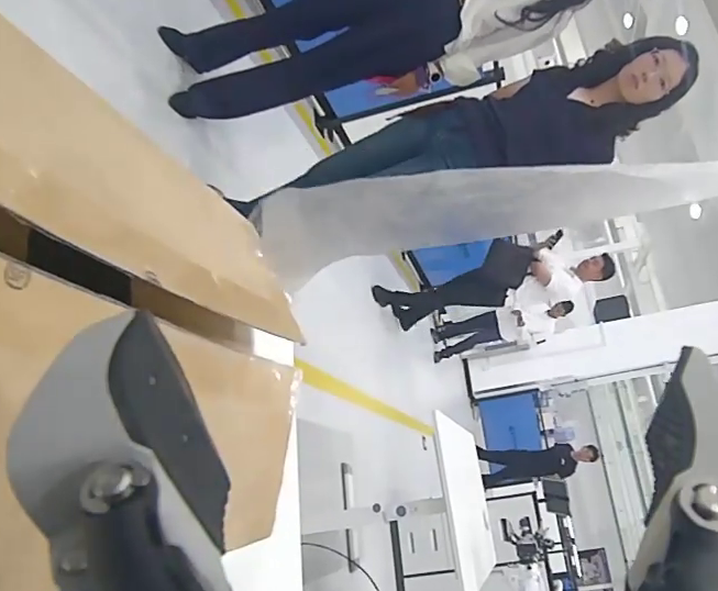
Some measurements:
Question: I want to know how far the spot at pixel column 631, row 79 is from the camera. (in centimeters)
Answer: 145.5 centimeters.

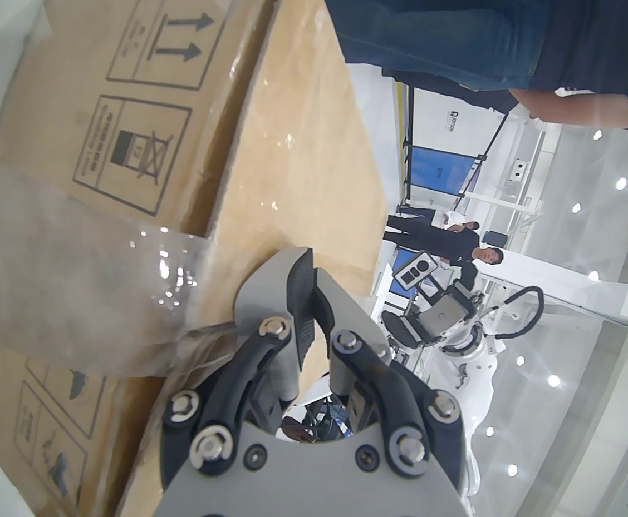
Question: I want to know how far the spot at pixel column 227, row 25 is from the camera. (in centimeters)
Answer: 7.5 centimeters.

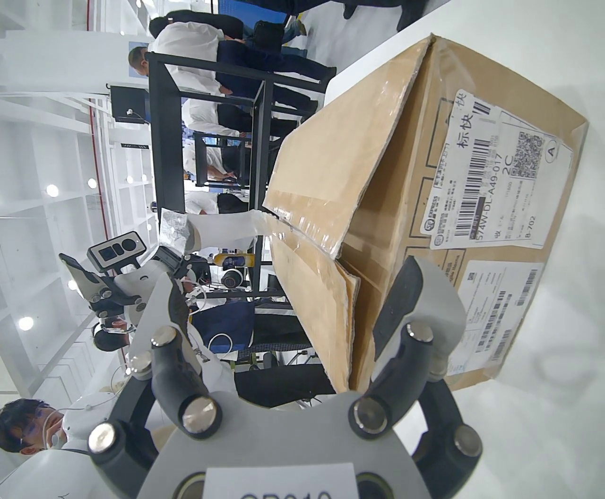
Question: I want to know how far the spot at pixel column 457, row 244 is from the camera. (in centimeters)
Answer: 13.6 centimeters.

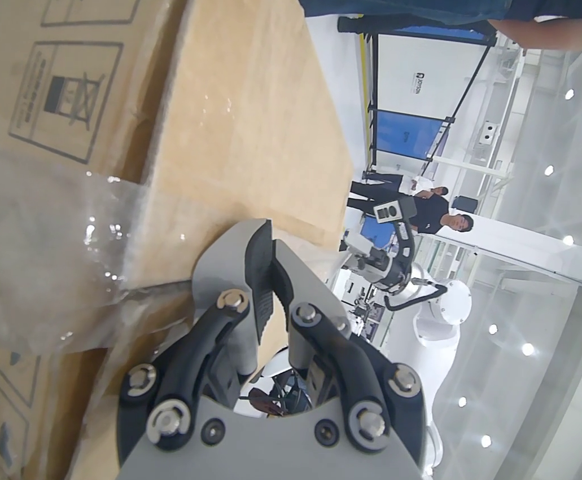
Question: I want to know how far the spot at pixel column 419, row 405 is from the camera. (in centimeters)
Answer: 6.5 centimeters.

